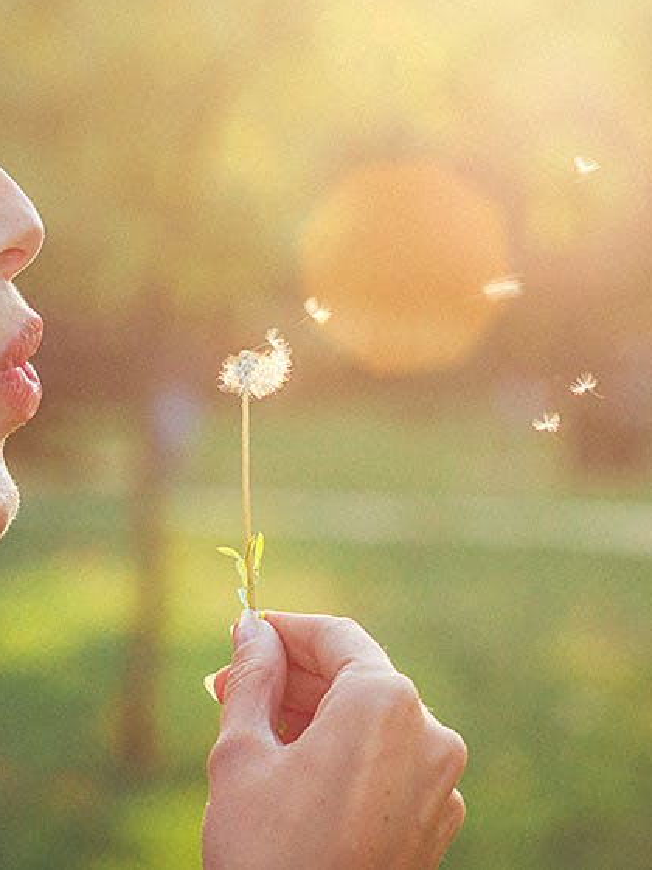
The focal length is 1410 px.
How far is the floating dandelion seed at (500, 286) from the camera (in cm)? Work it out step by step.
Opposite edges: (484, 294), (522, 284)
Real size: about 6.5 cm
Size in pixels = sqrt((522 - 484)^2 + (294 - 284)^2) = 39 px
Distance = focal length * real size / size in pixels = 1410 * 6.5 / 39 = 235.0 cm
